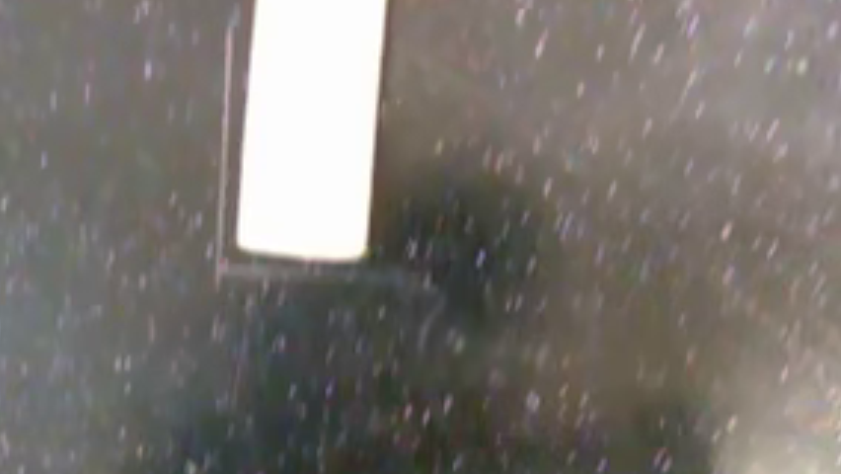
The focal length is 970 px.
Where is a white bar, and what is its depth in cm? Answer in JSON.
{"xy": [306, 60], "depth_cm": 10.1}
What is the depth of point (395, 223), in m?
0.125
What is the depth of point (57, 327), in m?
0.127
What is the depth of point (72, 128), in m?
0.125
